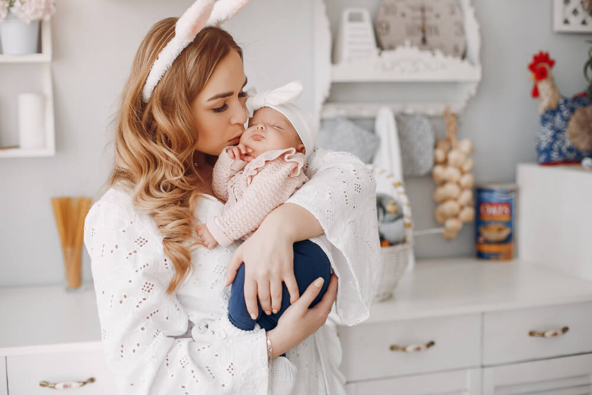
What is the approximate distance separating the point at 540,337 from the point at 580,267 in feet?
1.21

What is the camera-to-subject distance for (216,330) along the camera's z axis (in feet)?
3.30

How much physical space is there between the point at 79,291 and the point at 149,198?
96 cm

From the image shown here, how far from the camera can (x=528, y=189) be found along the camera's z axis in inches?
86.3

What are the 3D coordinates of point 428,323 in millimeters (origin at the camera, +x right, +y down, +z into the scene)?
(399, 377, 1673)

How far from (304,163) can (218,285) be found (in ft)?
0.98

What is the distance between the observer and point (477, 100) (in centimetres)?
221

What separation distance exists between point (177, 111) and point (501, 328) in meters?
1.25

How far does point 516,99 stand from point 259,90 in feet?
3.51

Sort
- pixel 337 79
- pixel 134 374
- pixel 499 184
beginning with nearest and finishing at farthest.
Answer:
pixel 134 374, pixel 337 79, pixel 499 184

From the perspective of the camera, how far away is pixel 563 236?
206 centimetres

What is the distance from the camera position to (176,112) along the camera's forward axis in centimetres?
104

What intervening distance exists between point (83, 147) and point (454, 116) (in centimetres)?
136

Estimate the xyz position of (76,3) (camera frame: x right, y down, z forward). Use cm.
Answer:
(-71, -63, 179)

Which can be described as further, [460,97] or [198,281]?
[460,97]

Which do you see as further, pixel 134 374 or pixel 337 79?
pixel 337 79

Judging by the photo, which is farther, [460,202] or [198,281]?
[460,202]

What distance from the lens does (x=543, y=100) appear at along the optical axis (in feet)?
6.93

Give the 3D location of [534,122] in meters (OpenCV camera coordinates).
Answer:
(0.98, -0.31, 2.29)

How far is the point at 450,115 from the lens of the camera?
6.97ft

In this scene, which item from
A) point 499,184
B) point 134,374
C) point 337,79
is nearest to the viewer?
point 134,374

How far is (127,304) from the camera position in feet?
3.07

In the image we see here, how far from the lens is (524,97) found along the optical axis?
7.43 ft
